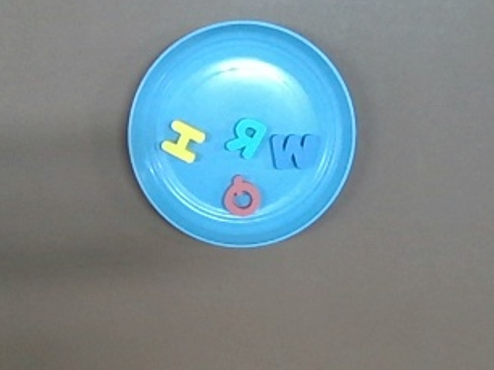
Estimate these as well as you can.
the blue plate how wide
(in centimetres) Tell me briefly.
About 19.7 cm across.

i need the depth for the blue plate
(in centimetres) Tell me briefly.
55.4 cm.

